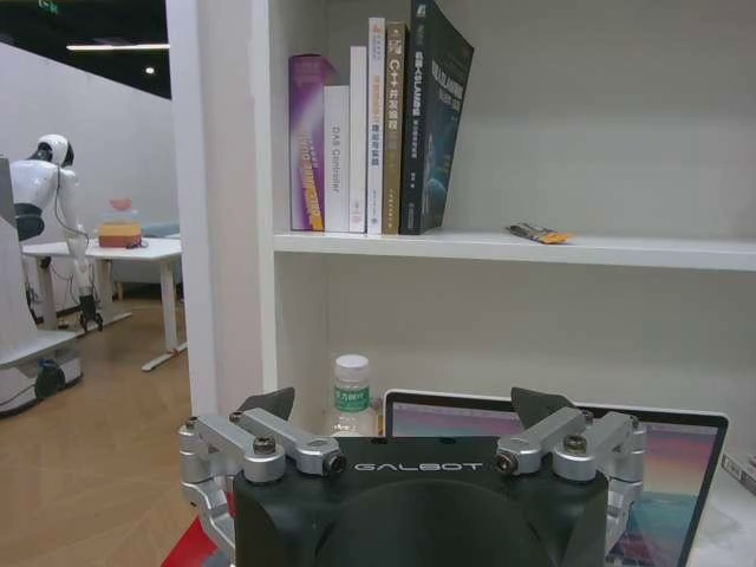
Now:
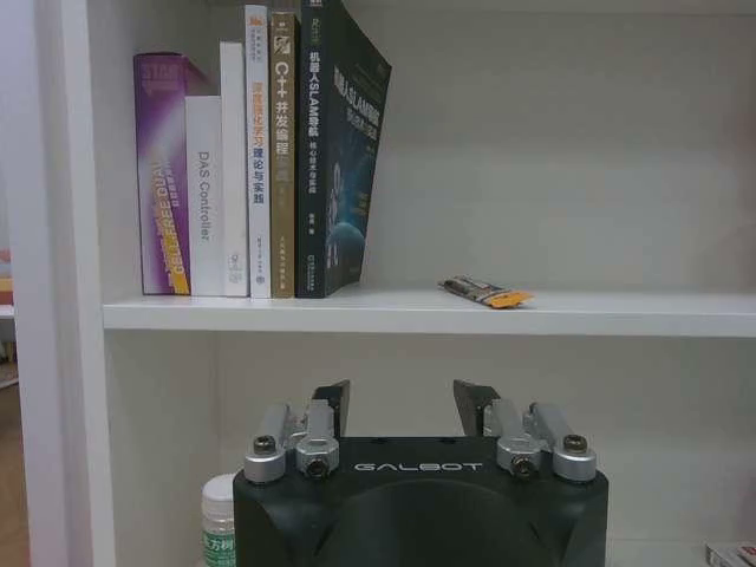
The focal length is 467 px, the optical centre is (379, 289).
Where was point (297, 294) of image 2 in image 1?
[400, 231]
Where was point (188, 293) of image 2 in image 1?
[322, 229]
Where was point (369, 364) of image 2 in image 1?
[446, 293]
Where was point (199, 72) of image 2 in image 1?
[332, 67]
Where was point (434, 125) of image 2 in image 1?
[508, 97]
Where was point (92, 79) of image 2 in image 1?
[270, 81]
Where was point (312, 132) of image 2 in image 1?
[415, 113]
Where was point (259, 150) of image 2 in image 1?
[376, 126]
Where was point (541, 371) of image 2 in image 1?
[590, 304]
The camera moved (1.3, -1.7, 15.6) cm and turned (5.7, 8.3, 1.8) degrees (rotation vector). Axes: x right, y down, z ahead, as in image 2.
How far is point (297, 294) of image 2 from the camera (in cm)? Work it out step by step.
Match in image 1: (400, 231)
Lens distortion: small
With the camera's turn undone = (400, 231) rotated by (-5.7, -8.3, -1.8) degrees = (331, 278)
Disparity in x = 331 − 297 = 34 px
Pixels from centre = 331 − 379 = -48 px
Depth = (focal length × move right − pixels from centre × move ahead) ÷ disparity = (467 × 1.3 − (-48) × 15.6) ÷ 34 = (607.1 − (-748.8)) ÷ 34 = 1355.9 ÷ 34 = 39.9 cm
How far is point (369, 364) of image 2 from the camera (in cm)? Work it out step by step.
Match in image 1: (446, 293)
Lens distortion: small
With the camera's turn undone = (446, 293) rotated by (-5.7, -8.3, -1.8) degrees = (379, 338)
Disparity in y = 338 − 364 = -26 px
Pixels from centre = 338 − 289 = 49 px
Depth = (focal length × move down − pixels from centre × move ahead) ÷ disparity = (467 × (-1.7) − 49 × 15.6) ÷ (-26) = (-793.9 − 764.4) ÷ (-26) = -1558.3 ÷ (-26) = 59.9 cm
